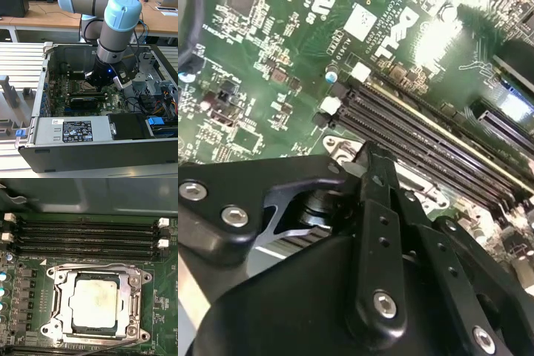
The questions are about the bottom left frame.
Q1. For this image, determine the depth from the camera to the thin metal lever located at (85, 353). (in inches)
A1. 7.3 in

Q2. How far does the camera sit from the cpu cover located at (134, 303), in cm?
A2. 18.4 cm

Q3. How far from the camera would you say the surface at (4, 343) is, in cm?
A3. 20.2 cm

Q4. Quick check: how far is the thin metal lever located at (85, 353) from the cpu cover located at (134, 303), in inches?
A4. 2.5 in

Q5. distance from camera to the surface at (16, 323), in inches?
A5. 7.8 in

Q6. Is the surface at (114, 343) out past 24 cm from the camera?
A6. no

